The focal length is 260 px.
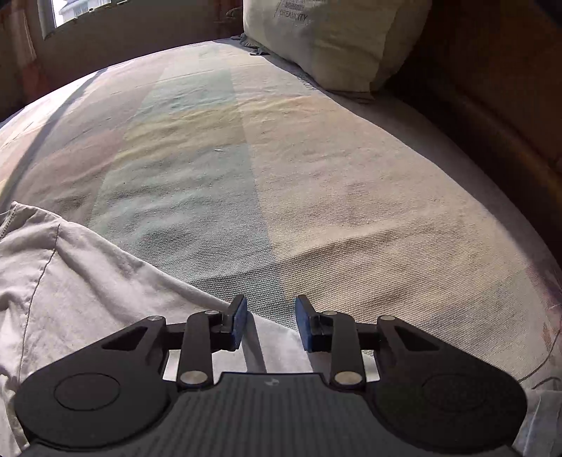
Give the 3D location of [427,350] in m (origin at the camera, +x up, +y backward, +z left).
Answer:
(-0.034, -0.068, -0.050)

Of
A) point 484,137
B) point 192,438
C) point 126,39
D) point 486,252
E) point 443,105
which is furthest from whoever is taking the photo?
point 126,39

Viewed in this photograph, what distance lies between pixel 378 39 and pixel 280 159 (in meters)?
0.266

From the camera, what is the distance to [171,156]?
10.61 inches

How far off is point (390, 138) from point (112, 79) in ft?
2.754

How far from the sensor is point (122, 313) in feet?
0.504

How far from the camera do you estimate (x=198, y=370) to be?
0.198 ft

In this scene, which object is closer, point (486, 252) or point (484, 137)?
point (486, 252)

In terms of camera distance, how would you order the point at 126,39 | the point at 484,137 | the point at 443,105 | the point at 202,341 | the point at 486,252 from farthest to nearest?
the point at 126,39, the point at 443,105, the point at 484,137, the point at 486,252, the point at 202,341

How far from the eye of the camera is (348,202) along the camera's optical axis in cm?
21.5

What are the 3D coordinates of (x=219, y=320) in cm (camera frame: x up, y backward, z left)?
(-3.1, -10.0, 2.1)

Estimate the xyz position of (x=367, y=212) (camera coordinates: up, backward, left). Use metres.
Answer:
(0.025, -0.206, -0.080)

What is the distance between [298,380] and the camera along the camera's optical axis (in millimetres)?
57

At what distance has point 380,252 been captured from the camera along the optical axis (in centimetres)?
18.0

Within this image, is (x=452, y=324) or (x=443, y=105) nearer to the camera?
(x=452, y=324)

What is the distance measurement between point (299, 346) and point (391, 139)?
10.64 inches

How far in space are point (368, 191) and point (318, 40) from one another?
30.9cm

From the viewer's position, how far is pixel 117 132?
320 mm

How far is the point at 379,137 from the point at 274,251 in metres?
0.211

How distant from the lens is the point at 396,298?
0.156m

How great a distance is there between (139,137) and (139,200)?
0.136 meters

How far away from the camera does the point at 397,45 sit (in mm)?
283

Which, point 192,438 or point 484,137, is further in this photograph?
point 484,137
